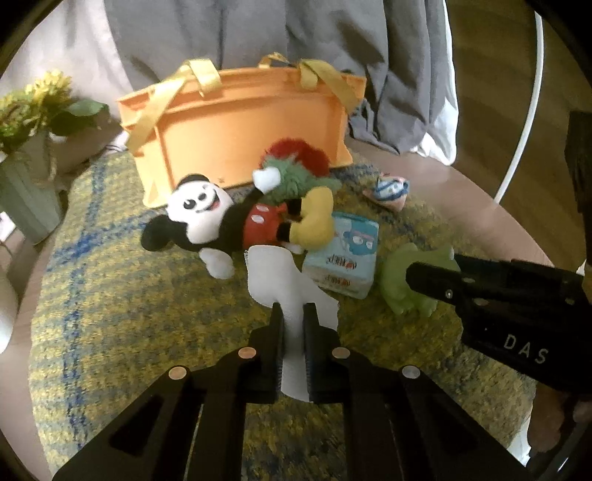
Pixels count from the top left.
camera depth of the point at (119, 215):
0.225 meters
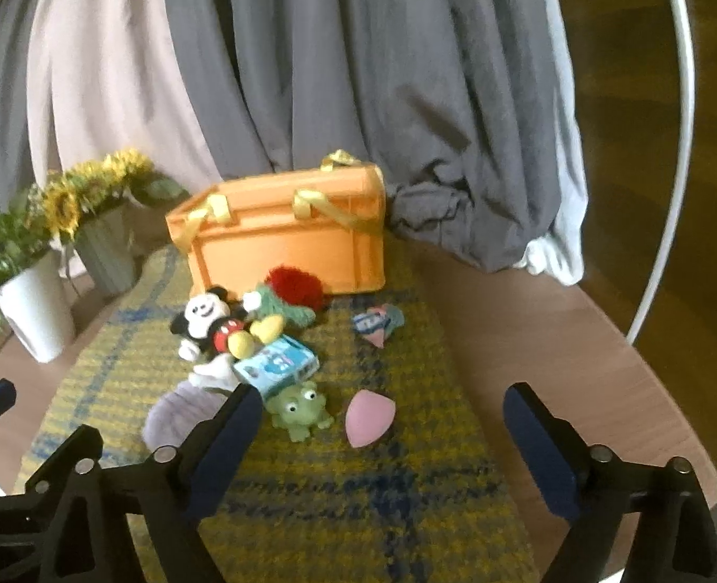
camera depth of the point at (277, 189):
0.525 meters
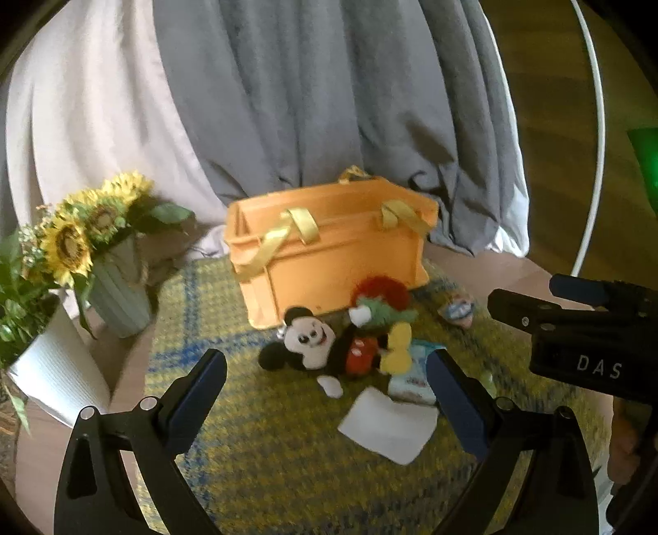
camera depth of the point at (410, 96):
0.364 meters
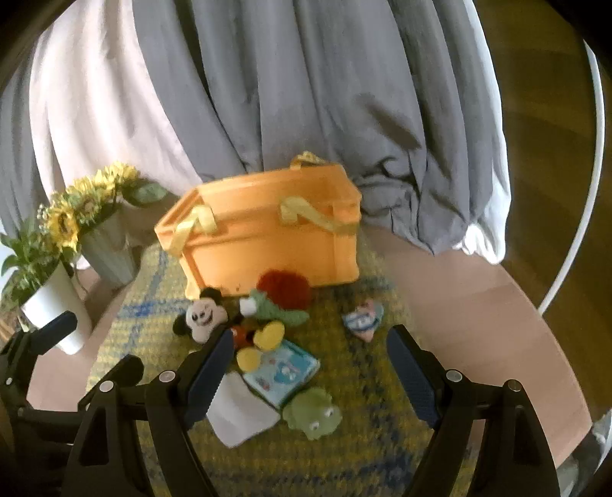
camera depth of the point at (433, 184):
0.383 meters
